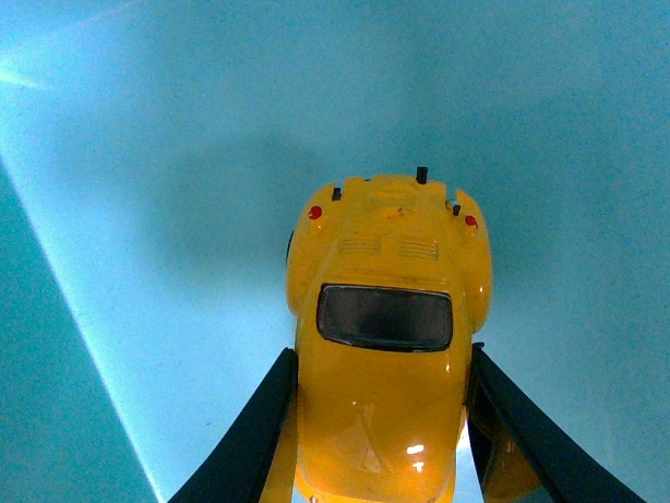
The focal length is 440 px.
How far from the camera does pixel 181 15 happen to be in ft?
0.42

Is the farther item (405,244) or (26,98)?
(26,98)

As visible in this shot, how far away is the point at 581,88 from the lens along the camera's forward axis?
122 millimetres

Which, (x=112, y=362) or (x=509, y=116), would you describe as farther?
(x=112, y=362)

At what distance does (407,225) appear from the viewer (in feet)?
0.29

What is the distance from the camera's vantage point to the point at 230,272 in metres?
0.14

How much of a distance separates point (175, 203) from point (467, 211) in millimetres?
89

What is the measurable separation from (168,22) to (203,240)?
0.06 meters

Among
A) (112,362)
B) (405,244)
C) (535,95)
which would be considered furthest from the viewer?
(112,362)

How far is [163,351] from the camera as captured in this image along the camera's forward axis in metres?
0.14

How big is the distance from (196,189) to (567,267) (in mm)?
115

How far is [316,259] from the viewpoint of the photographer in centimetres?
9.3

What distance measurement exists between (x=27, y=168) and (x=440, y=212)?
0.13 metres

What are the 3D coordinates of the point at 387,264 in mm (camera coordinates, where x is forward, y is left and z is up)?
(85, -10, -3)

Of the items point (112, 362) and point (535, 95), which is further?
point (112, 362)

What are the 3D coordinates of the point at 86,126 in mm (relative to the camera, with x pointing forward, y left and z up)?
(132, 76, 38)

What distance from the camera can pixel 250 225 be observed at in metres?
0.14

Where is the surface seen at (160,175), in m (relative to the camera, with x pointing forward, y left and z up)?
(0.134, 0.054, 0.024)

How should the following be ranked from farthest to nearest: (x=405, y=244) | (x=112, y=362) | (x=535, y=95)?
(x=112, y=362), (x=535, y=95), (x=405, y=244)

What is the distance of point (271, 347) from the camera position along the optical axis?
0.14 m

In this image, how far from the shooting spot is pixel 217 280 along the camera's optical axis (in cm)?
13.8

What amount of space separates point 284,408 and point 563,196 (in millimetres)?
101

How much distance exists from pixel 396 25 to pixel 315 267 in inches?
3.02
